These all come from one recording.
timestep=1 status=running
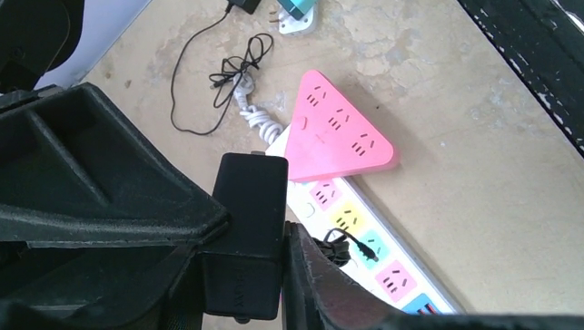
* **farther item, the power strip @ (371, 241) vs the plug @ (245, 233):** The power strip.
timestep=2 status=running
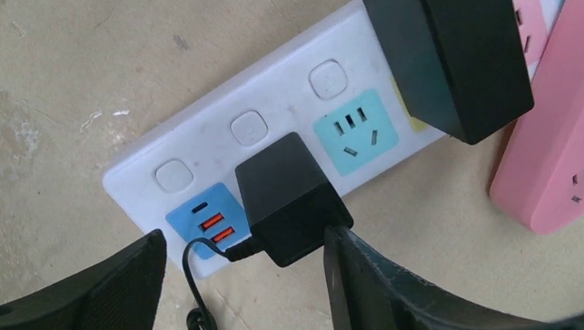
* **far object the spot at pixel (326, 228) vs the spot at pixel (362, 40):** The spot at pixel (362, 40).
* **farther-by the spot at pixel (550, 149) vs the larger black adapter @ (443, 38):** 5.4 cm.
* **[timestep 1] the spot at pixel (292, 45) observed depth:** 56.0 cm.
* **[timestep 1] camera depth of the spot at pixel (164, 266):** 9.8 cm.
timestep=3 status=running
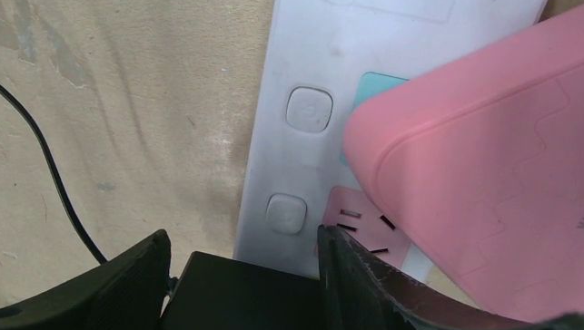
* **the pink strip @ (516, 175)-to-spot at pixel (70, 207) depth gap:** 10.2 cm.
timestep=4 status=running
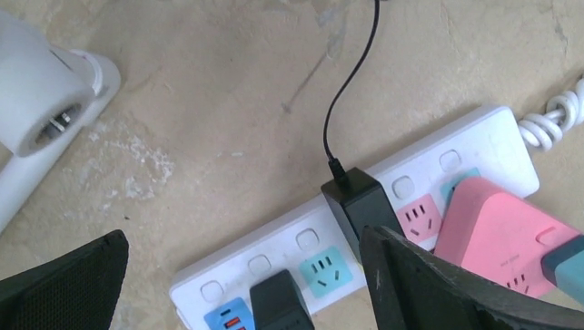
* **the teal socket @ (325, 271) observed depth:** 30.8 cm.
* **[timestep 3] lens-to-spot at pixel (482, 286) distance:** 11.5 cm.
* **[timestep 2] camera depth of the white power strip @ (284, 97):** 17.8 cm.
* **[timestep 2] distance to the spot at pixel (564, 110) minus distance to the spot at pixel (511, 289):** -6.6 cm.
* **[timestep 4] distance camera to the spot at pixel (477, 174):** 31.3 cm.
